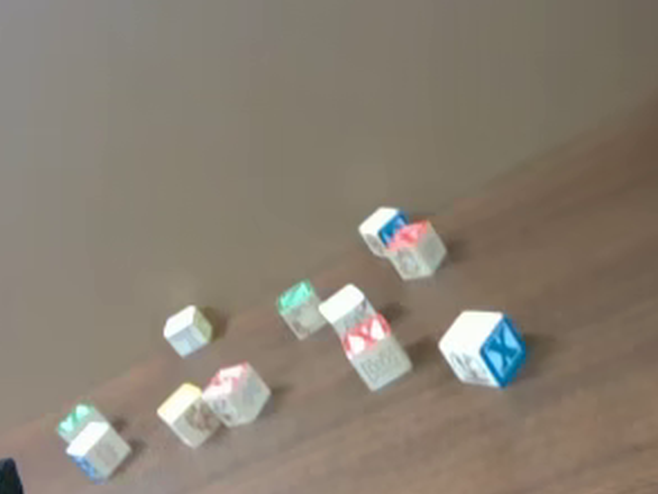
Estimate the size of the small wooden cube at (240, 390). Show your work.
Physical size ≈ 4.2 cm
Edge pixels: (216, 415), (257, 374)
Size in pixels = √((257 - 216)² + (415 - 374)²) = 58 px
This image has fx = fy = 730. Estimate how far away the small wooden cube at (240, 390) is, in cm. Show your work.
Depth = focal length × physical size / size in pixels = 730 × 4.2 / 58 = 52.9 cm
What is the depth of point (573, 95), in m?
0.61
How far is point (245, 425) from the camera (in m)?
0.52
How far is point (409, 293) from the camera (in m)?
0.55
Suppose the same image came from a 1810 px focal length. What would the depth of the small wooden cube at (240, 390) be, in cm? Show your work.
Depth = focal length × physical size / size in pixels = 1810 × 4.2 / 58 = 131.1 cm
